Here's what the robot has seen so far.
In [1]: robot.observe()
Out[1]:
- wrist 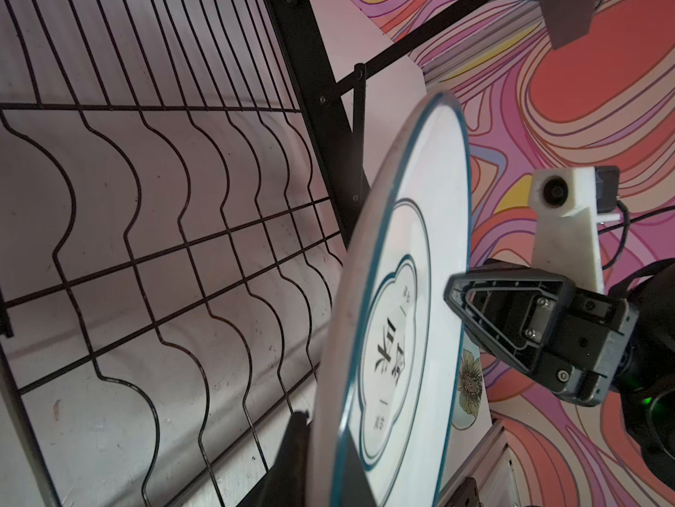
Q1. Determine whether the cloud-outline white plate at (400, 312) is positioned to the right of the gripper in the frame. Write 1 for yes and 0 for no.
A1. 1

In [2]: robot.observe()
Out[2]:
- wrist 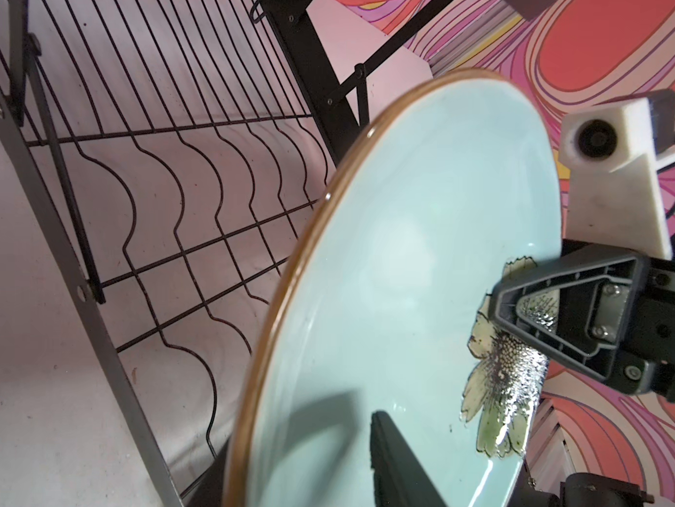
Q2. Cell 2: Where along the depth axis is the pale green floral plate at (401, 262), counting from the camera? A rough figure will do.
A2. 4 in from the camera.

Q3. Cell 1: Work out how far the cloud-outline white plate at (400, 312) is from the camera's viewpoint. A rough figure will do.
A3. Estimated at 6 in.

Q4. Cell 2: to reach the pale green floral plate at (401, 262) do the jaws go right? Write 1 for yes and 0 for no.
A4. 1

